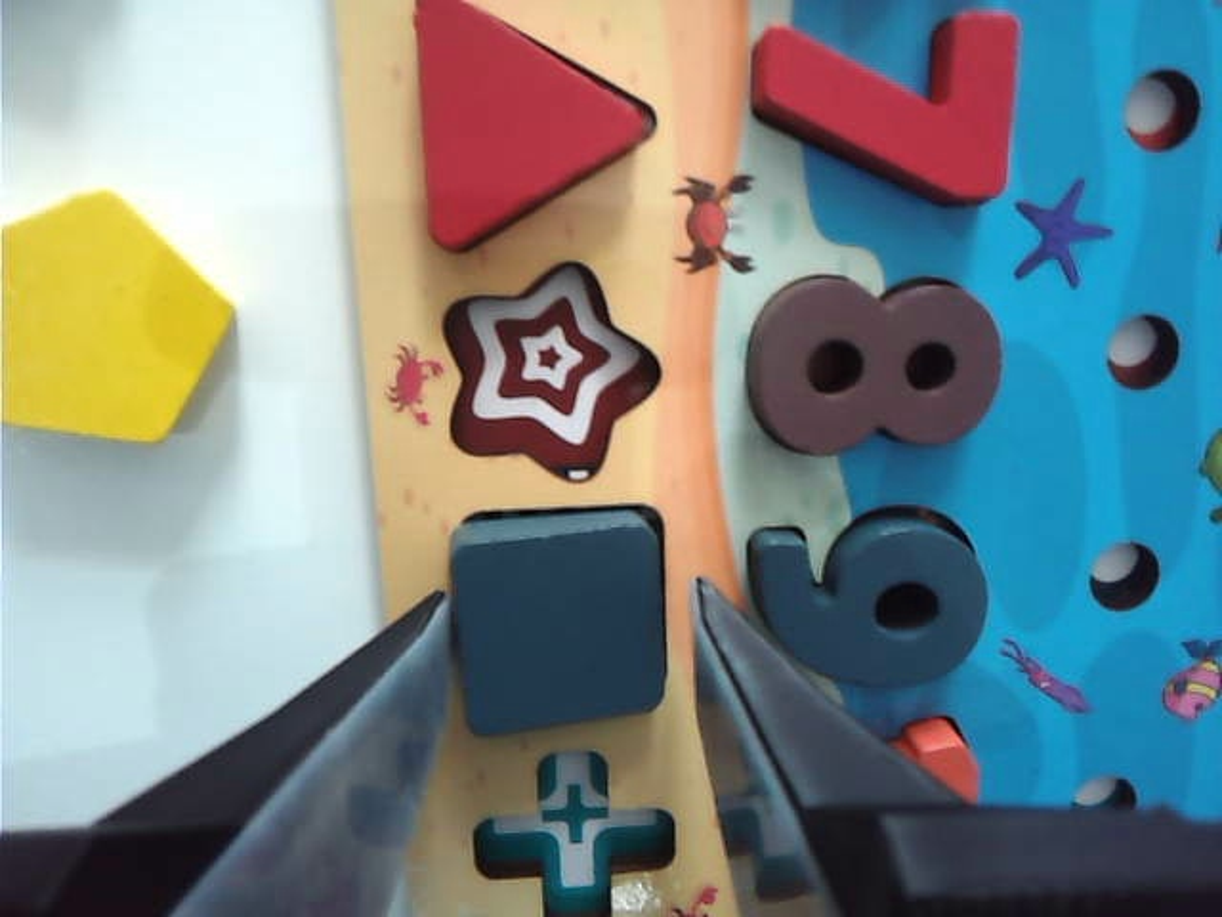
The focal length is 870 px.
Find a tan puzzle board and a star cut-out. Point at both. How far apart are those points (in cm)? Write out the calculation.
Tan puzzle board: at (411, 476), depth ~ 14.1 cm
Star cut-out: at (552, 371), depth ~ 14.2 cm
Gap in the image plane ~ 2.9 cm
Depth gap = 14.2 - 14.1 = 0.1 cm
Total distance = sqrt(gap in the image plane**2 + depth gap**2) = sqrt(2.9**2 + 0.1**2) = 2.9 cm
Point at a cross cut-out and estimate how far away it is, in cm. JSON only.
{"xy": [568, 826], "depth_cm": 15.4}
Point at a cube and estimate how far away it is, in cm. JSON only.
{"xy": [560, 618], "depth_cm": 12.3}
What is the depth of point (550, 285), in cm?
14.0
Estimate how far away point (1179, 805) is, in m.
0.164
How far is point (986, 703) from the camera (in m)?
0.156
